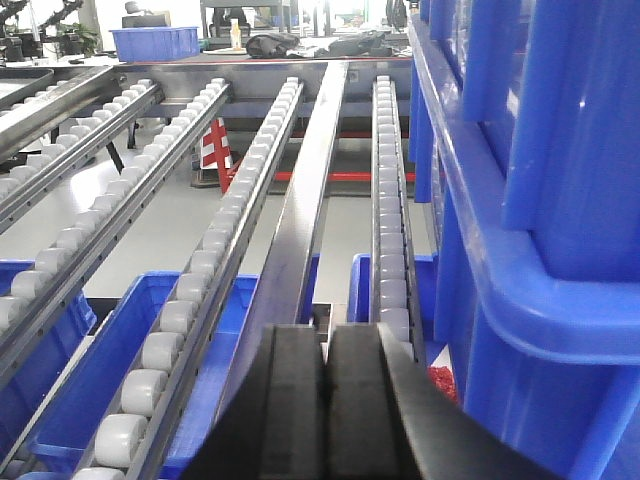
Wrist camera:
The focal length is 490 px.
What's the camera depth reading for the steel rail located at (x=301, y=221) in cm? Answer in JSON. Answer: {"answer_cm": 49.3}
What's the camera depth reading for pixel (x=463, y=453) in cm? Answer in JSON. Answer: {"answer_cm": 6.9}
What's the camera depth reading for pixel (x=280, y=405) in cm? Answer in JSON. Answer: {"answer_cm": 8.5}
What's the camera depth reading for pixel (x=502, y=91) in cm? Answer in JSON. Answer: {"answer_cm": 21.9}
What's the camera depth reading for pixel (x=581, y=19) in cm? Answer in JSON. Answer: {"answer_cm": 13.3}
